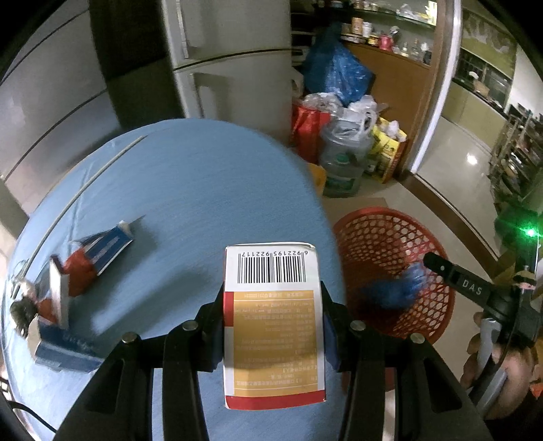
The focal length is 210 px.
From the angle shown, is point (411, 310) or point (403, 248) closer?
point (411, 310)

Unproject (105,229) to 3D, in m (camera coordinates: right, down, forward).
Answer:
(-0.267, -0.005, 0.259)

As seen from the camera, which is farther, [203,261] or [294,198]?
[294,198]

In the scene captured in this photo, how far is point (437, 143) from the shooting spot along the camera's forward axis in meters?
1.557

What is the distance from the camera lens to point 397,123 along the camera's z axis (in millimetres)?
925

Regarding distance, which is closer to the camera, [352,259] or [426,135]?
[352,259]

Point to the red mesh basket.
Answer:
(380, 234)

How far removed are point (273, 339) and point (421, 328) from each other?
30.9 centimetres

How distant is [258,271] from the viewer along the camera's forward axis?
9.8 centimetres

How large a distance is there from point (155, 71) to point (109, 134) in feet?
1.398

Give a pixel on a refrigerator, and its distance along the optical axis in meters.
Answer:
[234, 68], 0.607 meters

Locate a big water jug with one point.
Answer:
[343,163]

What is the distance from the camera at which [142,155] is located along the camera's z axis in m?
0.374

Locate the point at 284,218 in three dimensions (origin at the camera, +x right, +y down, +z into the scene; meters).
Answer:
(0.016, -0.017, 0.252)

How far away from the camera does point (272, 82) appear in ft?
2.425

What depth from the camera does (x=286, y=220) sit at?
9.83 inches

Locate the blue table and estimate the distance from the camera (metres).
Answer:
(190,183), 0.301 metres

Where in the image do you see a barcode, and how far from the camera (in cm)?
(271, 267), 9.9 cm

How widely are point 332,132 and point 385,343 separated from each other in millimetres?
978

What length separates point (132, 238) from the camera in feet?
0.806

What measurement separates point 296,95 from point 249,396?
119.1 centimetres

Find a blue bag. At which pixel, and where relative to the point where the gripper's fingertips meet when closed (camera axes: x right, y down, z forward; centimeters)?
[336,71], offset (37.5, -96.1, 76.5)

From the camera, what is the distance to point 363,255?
1.259 feet
